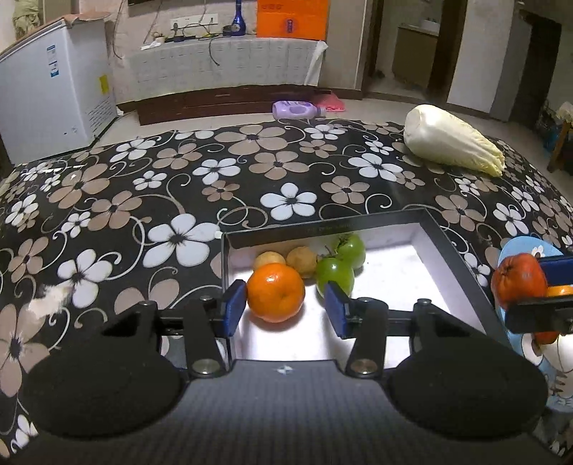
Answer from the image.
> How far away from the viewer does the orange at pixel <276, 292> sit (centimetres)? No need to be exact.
16
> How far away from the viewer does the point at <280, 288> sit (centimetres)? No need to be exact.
16
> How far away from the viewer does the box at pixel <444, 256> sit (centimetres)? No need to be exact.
19
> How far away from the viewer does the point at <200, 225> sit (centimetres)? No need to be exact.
25
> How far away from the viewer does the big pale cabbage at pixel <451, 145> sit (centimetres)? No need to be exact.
32
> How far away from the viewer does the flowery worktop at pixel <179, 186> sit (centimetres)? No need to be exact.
29
